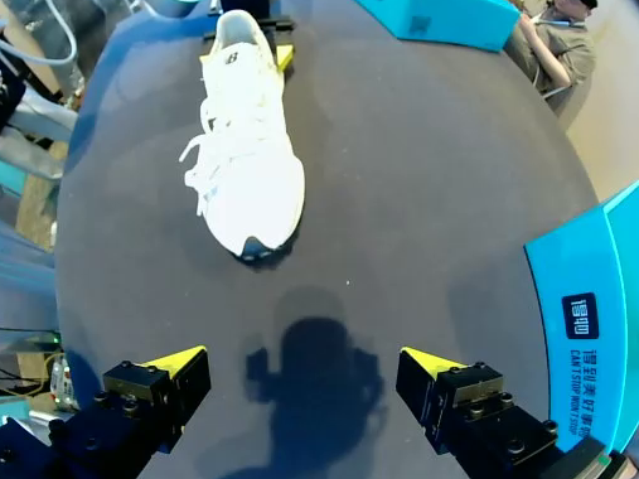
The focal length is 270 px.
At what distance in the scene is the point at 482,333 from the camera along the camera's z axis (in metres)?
0.24

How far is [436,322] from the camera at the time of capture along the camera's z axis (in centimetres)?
24.8

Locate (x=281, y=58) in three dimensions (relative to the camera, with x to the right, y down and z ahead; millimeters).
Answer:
(-45, -237, 286)

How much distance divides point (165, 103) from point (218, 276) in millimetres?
290

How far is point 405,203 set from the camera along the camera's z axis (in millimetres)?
282

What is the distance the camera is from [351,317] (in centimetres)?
24.8

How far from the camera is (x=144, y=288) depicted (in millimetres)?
246

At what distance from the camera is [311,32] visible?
37.2 cm

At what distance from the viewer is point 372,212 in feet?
0.91

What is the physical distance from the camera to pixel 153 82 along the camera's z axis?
33.7 centimetres

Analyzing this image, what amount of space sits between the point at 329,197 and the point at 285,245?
2.74 inches

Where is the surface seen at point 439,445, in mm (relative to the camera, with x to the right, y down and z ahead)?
(43, 70, 64)

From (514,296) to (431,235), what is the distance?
13.9cm

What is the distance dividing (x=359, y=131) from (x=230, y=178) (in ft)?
0.57

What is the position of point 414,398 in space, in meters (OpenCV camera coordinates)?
(0.041, 0.067, 0.093)

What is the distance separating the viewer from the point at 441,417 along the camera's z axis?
68 mm

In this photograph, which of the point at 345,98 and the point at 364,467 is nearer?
the point at 364,467

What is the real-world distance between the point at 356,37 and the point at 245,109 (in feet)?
1.03

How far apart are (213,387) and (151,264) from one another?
151 millimetres

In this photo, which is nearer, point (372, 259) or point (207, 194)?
point (207, 194)
